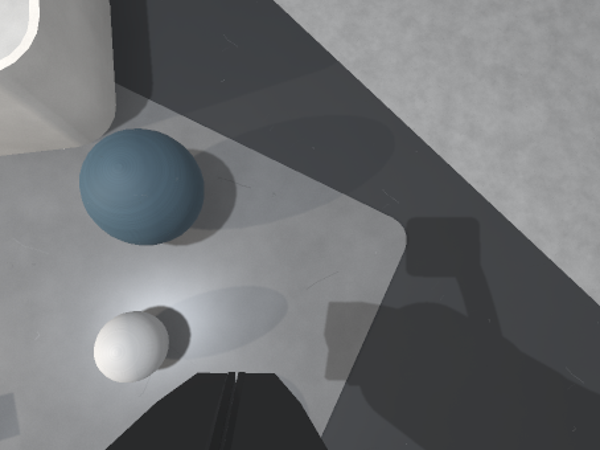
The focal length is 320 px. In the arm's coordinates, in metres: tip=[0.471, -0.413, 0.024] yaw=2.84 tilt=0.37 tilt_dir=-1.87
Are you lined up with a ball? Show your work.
Ball: at (131, 347)
Spot straight below the gripper: (260, 332)
Gap right in the image ≈ -0.066 m
Gap up in the image ≈ -0.003 m
Image right, in the arm's axes = (cos(yaw), sin(yaw)) = (cos(2.84), sin(2.84)) = (-0.955, 0.297)
Image up, in the arm's axes = (-sin(yaw), cos(yaw)) = (-0.297, -0.955)
Move = gap right × image right + gap up × image up = -0.066 × (-0.955, 0.297) + (-0.003) × (-0.297, -0.955) = (0.064, -0.017) m
Target = tip + move = (0.471, -0.413) + (0.064, -0.017) = (0.535, -0.430) m
Length of the move = √(0.064² + (-0.017)²) = 0.066 m
Lined up (within 0.02 m)? 0.066 ≥ 0.02, so no
